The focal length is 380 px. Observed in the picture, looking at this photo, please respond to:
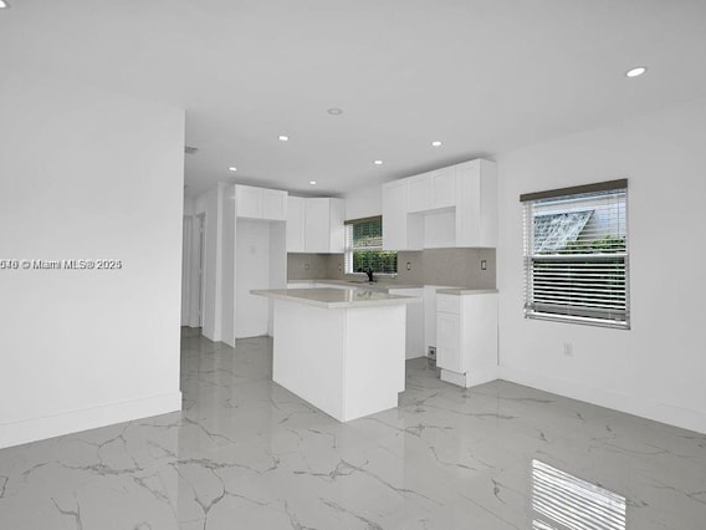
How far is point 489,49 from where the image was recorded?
2.38 meters

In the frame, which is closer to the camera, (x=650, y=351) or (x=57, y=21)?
(x=57, y=21)

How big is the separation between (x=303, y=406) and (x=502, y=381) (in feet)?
7.55

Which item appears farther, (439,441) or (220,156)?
(220,156)

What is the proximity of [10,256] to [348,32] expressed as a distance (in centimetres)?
277

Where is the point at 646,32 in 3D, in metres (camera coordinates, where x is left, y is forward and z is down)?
(-1.69, 2.19, -1.33)

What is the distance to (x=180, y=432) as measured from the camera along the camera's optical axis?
2910 mm

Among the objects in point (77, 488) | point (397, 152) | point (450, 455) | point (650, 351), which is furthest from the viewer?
point (397, 152)

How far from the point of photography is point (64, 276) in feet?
9.60

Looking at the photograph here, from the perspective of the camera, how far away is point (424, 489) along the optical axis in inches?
86.1

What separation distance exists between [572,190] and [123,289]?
415 centimetres

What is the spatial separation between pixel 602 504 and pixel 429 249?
12.3 ft

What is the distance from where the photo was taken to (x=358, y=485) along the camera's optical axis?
87.1 inches

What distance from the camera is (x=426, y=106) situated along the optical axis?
128 inches

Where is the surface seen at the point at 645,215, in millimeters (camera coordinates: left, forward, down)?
(-2537, 3305, -426)

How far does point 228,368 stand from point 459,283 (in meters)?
3.09

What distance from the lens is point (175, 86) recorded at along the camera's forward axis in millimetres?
2953

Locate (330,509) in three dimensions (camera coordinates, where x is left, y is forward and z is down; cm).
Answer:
(12, 199, 127)

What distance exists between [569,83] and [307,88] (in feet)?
6.40

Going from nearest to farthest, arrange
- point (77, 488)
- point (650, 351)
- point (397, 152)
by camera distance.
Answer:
point (77, 488) < point (650, 351) < point (397, 152)

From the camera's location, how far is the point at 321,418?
320 centimetres

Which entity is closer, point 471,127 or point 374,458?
point 374,458

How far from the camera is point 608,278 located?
11.7 ft
